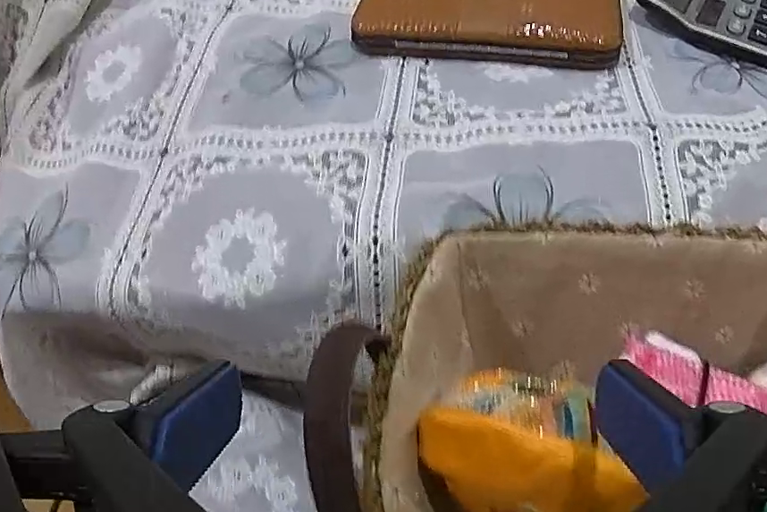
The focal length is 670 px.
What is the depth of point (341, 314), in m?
0.280
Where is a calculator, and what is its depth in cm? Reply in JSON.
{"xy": [765, 6], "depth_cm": 35.5}
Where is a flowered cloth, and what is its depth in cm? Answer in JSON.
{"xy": [238, 131], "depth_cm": 33.2}
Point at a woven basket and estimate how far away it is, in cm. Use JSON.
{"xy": [595, 234], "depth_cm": 25.9}
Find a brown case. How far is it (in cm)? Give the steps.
Location: (487, 16)
Opposite edges: (356, 4), (622, 23)
Span in the image = √((622 − 356)² + (23 − 4)²) = 267 px
Real span ≈ 15.1 cm
Distance = focal length × real span / span in the image = 670 × 15.1 / 267 = 37.9 cm
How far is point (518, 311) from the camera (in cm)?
27.1
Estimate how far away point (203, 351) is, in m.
0.296
